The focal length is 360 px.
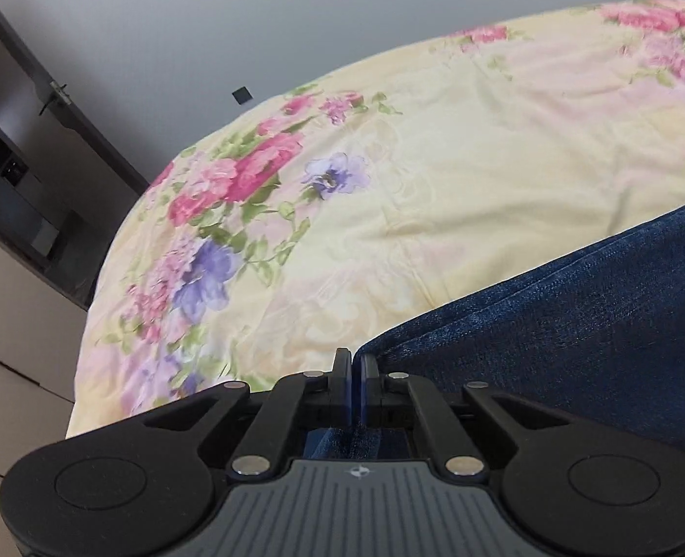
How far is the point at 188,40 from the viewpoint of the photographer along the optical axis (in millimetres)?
1391

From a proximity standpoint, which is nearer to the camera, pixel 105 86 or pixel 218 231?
pixel 218 231

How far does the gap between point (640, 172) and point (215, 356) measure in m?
0.463

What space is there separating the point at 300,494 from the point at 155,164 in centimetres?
244.8

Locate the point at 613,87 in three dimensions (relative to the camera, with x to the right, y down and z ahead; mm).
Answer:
(331, -235, 308)

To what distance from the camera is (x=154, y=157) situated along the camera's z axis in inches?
79.00

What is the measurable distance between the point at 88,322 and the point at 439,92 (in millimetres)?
628

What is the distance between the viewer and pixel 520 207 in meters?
0.291

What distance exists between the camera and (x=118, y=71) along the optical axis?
147.7 cm

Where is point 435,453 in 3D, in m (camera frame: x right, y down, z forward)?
(0.018, 0.034, 0.064)

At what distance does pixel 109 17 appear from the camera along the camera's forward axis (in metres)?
1.198

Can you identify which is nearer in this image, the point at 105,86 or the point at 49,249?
the point at 105,86

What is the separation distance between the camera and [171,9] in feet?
4.048

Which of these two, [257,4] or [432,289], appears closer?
[432,289]

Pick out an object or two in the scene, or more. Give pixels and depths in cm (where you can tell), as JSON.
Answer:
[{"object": "pants", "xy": [600, 331]}, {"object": "bed", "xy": [454, 166], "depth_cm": 35.0}]

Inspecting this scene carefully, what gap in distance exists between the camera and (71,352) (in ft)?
4.206

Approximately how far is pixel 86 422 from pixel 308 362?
338 millimetres

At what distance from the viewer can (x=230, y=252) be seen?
1.372 feet
